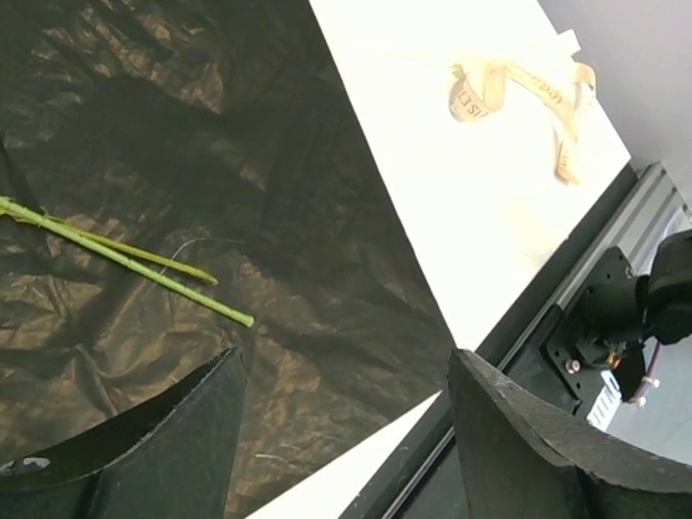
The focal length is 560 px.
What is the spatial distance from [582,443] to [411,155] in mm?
447

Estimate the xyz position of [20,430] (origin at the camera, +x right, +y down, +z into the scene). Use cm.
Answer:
(-17.4, 9.1, 29.1)

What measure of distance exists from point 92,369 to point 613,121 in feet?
2.42

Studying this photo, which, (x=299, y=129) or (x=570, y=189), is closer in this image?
(x=299, y=129)

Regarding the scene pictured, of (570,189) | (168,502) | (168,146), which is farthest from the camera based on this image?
(570,189)

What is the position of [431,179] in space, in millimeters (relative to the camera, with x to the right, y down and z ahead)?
(79, -73, 517)

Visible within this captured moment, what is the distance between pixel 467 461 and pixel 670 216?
0.75m

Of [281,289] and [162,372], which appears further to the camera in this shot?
[281,289]

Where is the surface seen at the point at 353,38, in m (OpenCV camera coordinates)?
(0.007, -0.197, 0.512)

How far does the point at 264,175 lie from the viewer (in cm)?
42.0

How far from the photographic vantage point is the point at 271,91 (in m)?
0.44

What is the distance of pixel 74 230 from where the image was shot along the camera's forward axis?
334mm

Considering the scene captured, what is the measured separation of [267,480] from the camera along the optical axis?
352 mm

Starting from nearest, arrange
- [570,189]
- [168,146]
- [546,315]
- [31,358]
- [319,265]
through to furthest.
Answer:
1. [31,358]
2. [168,146]
3. [319,265]
4. [546,315]
5. [570,189]

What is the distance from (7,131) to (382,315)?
0.916ft

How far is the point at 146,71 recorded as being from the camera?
1.280 ft

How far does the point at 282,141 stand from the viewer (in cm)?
43.7

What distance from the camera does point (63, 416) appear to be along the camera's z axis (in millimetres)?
303

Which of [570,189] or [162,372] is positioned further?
[570,189]

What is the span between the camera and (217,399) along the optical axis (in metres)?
0.12

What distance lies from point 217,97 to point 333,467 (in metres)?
0.28

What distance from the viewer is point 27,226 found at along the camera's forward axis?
323 mm

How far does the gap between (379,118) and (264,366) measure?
0.818 ft
